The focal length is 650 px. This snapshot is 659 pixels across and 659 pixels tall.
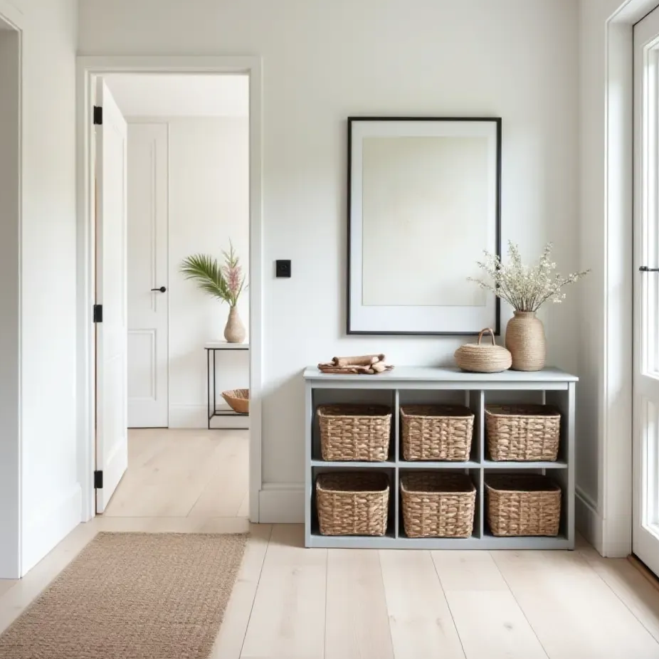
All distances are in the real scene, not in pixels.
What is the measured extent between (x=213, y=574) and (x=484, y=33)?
268 centimetres

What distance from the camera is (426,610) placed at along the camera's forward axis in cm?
227

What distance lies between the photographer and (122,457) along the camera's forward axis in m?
3.81

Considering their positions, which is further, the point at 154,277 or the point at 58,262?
the point at 154,277

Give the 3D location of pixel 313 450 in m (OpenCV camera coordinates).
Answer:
(-0.08, 0.58, 3.11)

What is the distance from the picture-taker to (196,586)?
7.93ft

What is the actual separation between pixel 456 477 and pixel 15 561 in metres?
1.93

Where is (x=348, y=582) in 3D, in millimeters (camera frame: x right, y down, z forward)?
(71, 960, 2481)

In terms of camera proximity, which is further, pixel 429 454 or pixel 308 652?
pixel 429 454

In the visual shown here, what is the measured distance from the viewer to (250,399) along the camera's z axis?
3014 mm

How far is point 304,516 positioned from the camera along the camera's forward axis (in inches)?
120

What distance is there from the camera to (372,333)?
3093 mm

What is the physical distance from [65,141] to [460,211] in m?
1.84

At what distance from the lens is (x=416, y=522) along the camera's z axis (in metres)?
2.82

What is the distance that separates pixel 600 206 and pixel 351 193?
42.9 inches

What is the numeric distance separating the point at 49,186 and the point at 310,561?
1911mm

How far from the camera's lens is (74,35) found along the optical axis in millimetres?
2982

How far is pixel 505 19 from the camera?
3.03 meters

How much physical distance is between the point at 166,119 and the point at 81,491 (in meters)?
3.36

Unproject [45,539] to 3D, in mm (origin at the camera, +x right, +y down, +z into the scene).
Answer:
(-1185, 875, 2707)

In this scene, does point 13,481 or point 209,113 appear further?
point 209,113

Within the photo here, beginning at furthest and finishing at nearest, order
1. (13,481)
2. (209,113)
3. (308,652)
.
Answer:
(209,113)
(13,481)
(308,652)

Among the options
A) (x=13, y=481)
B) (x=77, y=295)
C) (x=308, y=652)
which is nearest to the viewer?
(x=308, y=652)
